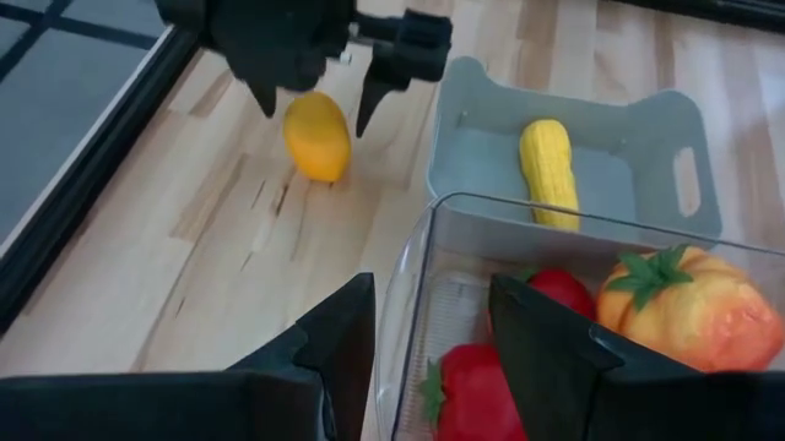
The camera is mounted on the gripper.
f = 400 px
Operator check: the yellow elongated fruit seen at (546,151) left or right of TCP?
right
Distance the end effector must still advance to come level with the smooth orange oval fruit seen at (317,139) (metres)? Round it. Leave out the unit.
0.21
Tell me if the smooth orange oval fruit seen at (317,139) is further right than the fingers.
no
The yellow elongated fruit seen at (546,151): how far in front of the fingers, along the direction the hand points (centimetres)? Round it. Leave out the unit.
23
